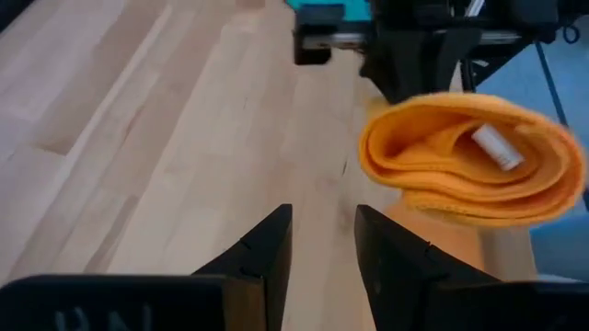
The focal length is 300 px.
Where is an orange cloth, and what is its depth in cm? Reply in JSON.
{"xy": [421, 156], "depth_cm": 13.3}
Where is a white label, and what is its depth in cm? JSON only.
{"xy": [488, 137], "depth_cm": 12.1}
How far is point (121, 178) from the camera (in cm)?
34.1
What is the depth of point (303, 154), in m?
0.424
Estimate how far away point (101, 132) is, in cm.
35.6
